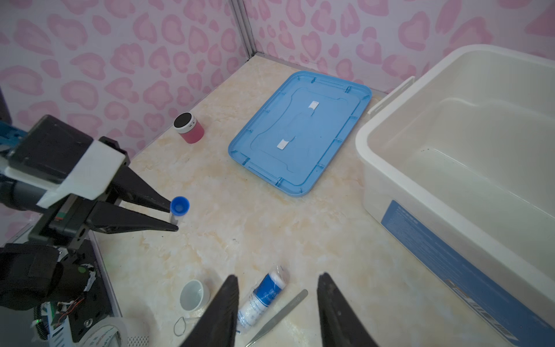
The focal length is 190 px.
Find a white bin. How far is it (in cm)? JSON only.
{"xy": [390, 168], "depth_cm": 20.4}
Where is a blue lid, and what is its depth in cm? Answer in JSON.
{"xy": [299, 135], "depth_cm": 47.5}
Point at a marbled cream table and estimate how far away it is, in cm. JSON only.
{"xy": [270, 224], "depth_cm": 38.8}
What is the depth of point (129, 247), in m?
0.437
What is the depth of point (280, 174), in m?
0.434
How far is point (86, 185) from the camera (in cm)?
12.7
